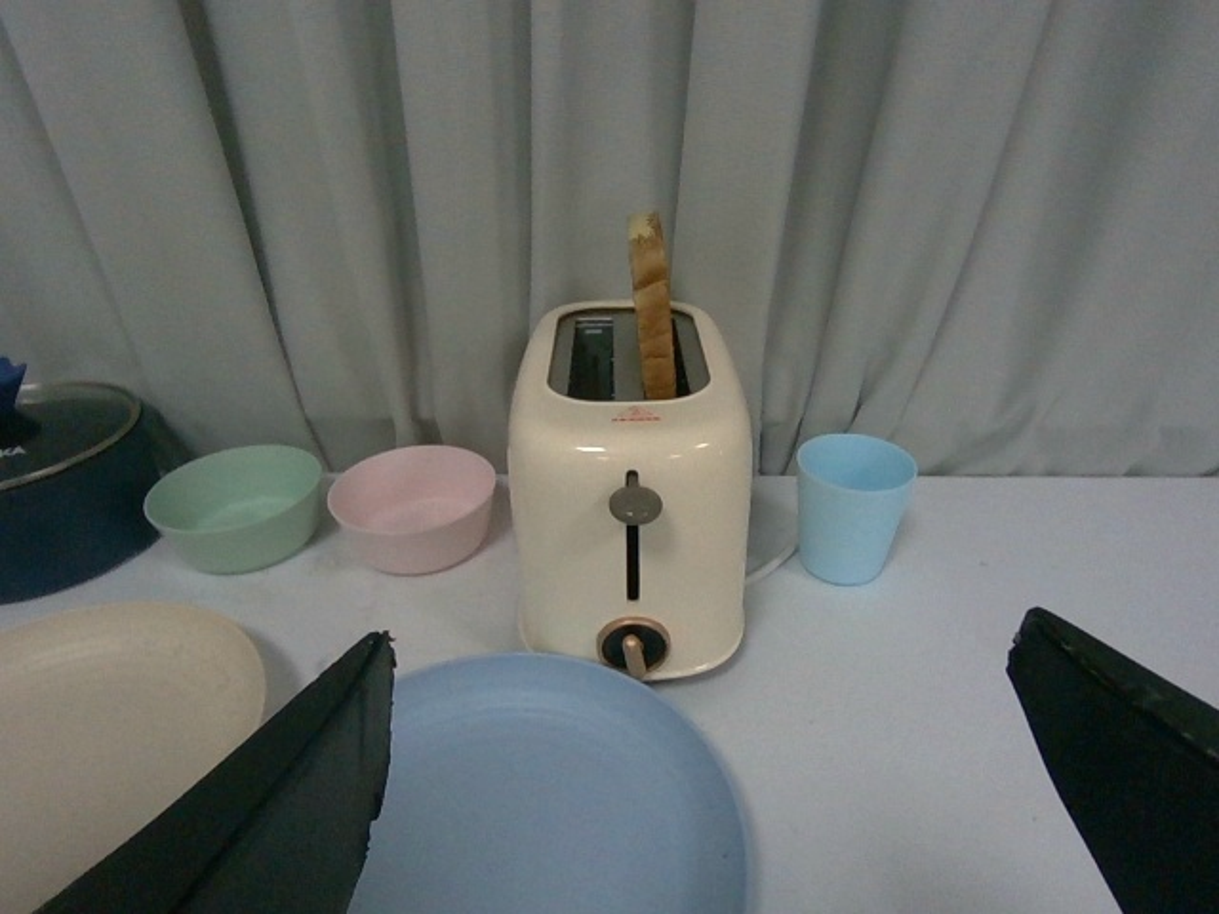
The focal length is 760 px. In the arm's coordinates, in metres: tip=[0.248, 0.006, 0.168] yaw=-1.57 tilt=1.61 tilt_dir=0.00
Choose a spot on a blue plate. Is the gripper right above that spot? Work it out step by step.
Blue plate: pixel (543, 791)
Spot straight below the gripper: below the picture
Offset right in the picture ≈ -0.045 m
Offset up in the picture ≈ 0.175 m
Picture right, in the arm's axes = (cos(yaw), sin(yaw)) = (cos(-1.57), sin(-1.57)) = (0.001, -1.000)
Picture up, in the arm's axes = (-sin(yaw), cos(yaw)) = (1.000, 0.001)
Move = offset right · picture right + offset up · picture up = -0.045 · (0.001, -1.000) + 0.175 · (1.000, 0.001) = (0.175, 0.045) m
Goal = tip + move = (0.248, 0.006) + (0.175, 0.045) = (0.423, 0.051) m
Length of the move = √(0.175² + 0.045²) = 0.181 m
Lined up (within 0.02 m)? 0.181 ≥ 0.02, so no
